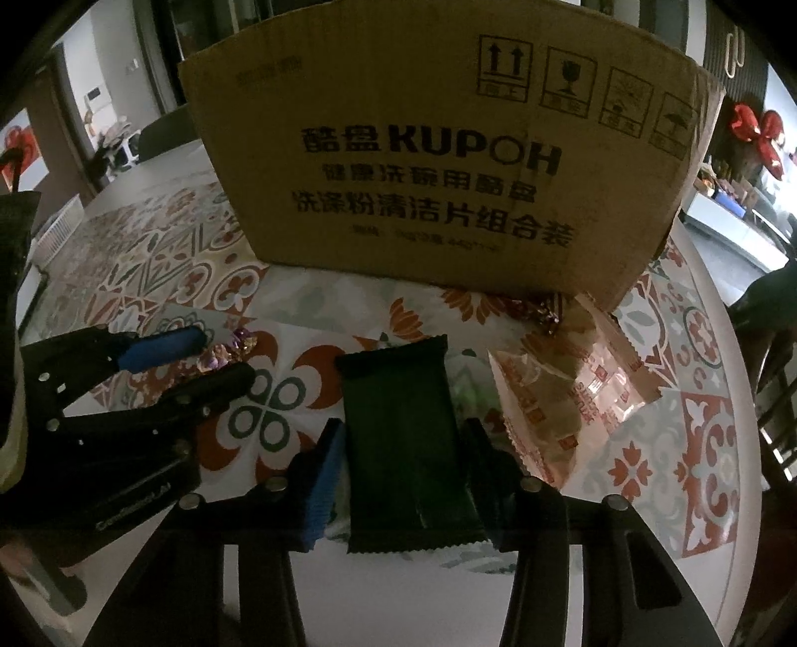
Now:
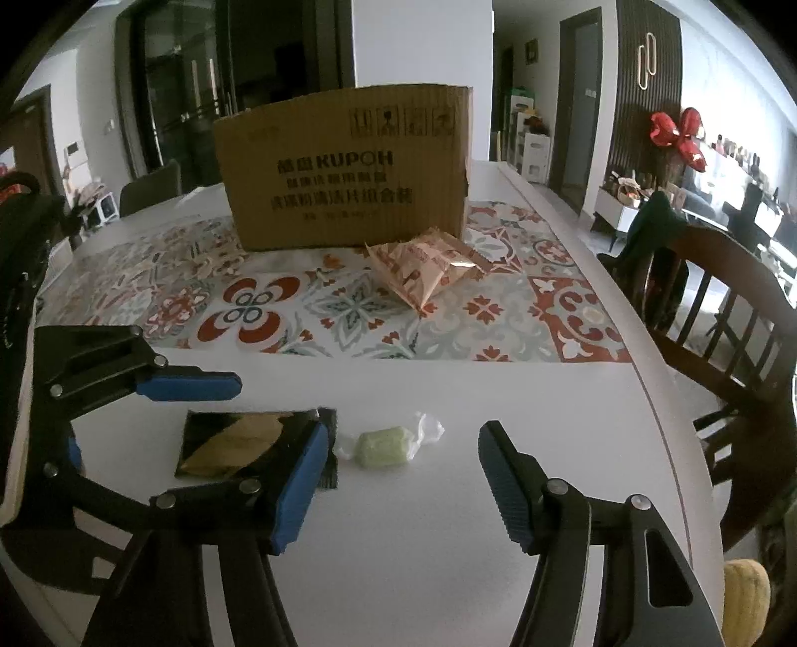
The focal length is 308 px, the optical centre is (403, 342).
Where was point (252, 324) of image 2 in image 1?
[275, 456]
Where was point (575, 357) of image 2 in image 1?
[696, 547]
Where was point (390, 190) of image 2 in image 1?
[536, 220]
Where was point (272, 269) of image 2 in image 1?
[301, 315]
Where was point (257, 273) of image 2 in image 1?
[279, 321]
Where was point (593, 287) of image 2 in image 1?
[734, 413]
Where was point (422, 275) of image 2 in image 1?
[580, 446]
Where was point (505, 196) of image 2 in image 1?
hidden
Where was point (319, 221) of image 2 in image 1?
[385, 242]
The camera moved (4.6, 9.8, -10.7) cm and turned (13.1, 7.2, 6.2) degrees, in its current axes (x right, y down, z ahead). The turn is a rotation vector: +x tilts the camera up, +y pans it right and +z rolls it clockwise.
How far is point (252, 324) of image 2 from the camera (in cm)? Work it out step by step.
In image 1: (275, 456)
Lens distortion: too large to triangulate
Depth ≈ 20.8 cm
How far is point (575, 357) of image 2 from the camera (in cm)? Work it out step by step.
In image 1: (696, 547)
Lens distortion: too large to triangulate
Depth ≈ 17.6 cm
